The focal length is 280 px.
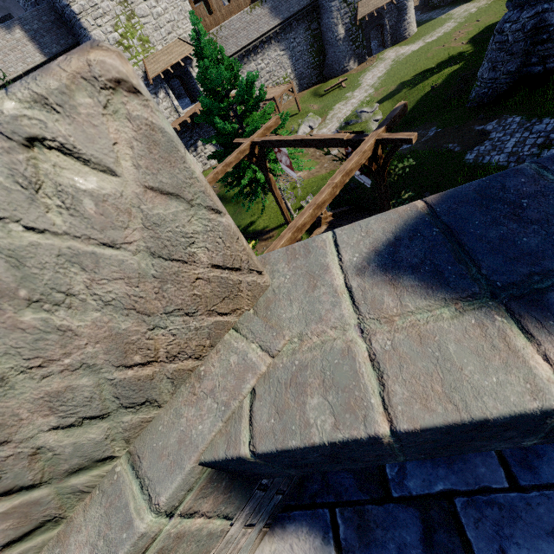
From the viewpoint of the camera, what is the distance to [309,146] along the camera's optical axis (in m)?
9.88

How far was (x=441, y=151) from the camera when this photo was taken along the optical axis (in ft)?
48.3

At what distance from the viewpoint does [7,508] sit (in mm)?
837

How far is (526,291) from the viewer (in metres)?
0.89

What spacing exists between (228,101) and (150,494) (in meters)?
16.2

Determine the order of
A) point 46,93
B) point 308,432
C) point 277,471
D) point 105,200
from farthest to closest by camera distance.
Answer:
point 277,471, point 308,432, point 105,200, point 46,93

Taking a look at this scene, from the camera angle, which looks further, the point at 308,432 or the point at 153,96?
the point at 153,96

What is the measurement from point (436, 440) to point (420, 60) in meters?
40.0

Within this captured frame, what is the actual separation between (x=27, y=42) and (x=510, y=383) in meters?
33.3

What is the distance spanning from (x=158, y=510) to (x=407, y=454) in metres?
0.88

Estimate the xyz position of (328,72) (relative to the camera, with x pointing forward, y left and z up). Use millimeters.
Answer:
(36656, -6816, 27091)

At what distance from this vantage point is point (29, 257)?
2.27 feet

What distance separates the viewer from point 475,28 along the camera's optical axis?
95.1ft

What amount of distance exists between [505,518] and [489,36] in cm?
4004

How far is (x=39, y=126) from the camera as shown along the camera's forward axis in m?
0.63

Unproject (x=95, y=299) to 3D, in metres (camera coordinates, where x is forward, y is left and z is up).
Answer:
(0.83, 0.54, -0.07)

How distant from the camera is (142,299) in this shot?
36.5 inches

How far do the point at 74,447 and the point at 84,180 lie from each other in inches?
33.9

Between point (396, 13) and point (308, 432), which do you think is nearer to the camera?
point (308, 432)

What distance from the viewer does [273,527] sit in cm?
159

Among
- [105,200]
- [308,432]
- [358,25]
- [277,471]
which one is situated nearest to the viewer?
[105,200]

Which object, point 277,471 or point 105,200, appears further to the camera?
point 277,471

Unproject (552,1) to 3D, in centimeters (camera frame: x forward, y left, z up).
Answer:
(1309, -1302, 1302)
